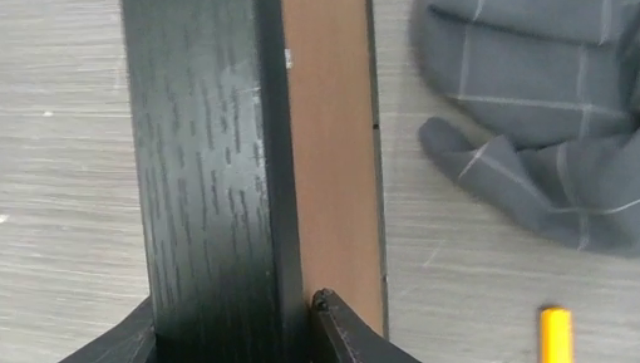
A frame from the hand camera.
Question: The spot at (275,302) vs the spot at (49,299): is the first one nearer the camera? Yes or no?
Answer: Yes

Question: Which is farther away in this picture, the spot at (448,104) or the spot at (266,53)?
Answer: The spot at (448,104)

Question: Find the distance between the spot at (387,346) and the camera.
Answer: 0.099 metres

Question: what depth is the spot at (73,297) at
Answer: 0.497 metres

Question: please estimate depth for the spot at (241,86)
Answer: 0.098 metres

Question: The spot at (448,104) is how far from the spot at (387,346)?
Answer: 0.407 metres

